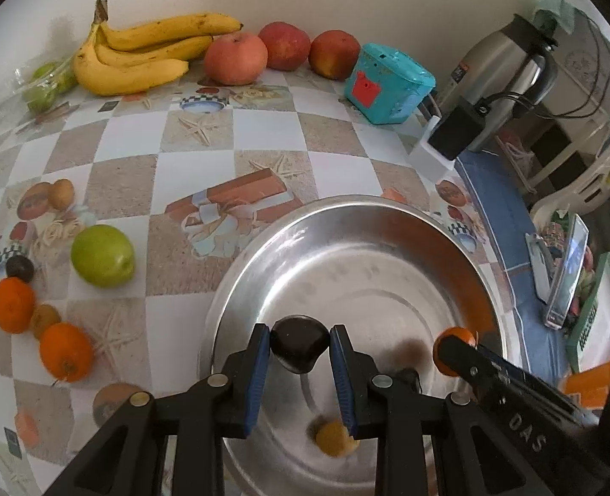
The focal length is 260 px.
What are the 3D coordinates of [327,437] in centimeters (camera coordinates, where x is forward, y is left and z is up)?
(12.3, -1.4, -11.0)

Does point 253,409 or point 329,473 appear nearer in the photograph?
point 253,409

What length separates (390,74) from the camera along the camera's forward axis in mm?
226

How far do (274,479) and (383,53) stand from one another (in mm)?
379

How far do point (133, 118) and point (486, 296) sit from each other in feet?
1.22

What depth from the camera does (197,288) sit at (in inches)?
6.19

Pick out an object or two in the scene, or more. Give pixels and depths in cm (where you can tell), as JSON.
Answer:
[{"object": "dark fruit", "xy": [20, 267]}, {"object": "small brown fruit", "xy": [45, 319]}, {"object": "teal box", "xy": [390, 84], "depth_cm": 23.6}, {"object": "small yellow-brown fruit", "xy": [335, 437], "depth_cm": 12.1}, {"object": "steel bowl", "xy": [335, 207], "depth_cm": 17.2}, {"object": "green apple", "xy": [103, 255], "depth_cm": 11.7}]

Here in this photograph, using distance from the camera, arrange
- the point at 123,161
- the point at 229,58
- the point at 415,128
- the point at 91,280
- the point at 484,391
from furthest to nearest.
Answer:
the point at 415,128
the point at 229,58
the point at 123,161
the point at 91,280
the point at 484,391

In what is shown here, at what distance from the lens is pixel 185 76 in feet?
0.81

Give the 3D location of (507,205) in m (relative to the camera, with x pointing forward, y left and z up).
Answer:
(0.327, -0.329, 0.073)

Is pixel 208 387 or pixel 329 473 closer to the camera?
pixel 208 387

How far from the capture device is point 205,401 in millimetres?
62

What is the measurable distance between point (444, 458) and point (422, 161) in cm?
28.5

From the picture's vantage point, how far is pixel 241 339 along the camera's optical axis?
0.460 feet

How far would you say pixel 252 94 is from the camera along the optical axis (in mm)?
252

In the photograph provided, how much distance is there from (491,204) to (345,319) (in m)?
0.29

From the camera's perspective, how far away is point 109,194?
16.3 centimetres

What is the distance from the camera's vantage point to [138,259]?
0.15 metres
